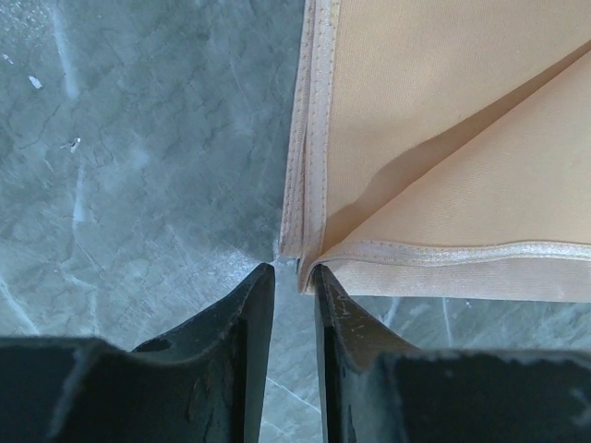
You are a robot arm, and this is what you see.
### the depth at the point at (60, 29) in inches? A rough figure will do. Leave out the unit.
5

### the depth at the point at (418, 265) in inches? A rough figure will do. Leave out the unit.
6

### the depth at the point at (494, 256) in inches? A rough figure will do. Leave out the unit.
6

